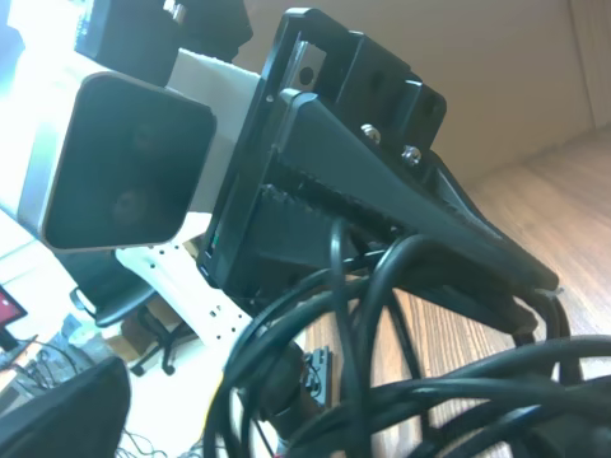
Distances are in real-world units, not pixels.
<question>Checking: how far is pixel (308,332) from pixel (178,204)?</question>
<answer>Roughly 67.3 cm.</answer>
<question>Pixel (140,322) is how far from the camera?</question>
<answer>Roughly 277.3 cm.</answer>
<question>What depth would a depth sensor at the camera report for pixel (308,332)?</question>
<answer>Roughly 75.8 cm.</answer>
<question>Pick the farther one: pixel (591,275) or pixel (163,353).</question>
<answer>Pixel (163,353).</answer>
